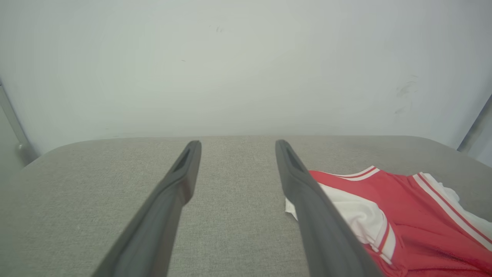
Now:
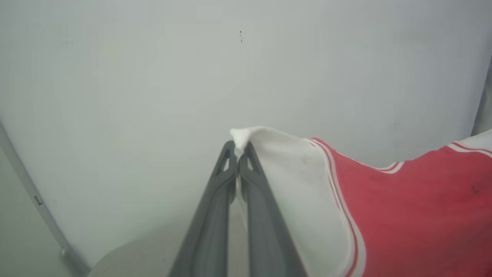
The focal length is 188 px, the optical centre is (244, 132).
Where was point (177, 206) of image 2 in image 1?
[153, 121]
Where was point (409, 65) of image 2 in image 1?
[435, 20]
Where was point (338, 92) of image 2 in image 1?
[354, 28]
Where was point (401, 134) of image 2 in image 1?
[405, 97]
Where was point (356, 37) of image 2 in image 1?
out of view
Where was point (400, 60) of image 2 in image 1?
[428, 10]
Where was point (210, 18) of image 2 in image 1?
out of view
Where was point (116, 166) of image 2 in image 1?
[88, 56]
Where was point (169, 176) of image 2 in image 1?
[148, 82]
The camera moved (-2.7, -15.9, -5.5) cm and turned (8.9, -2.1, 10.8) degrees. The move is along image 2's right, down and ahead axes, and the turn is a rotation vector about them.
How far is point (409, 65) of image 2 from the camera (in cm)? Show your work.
Same point in image 1: (435, 20)
Lens distortion: too large to triangulate
Depth by eye ≈ 71.6 cm
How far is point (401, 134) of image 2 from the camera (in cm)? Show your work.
Same point in image 1: (405, 97)
Lens distortion: too large to triangulate
Depth by eye ≈ 79.9 cm
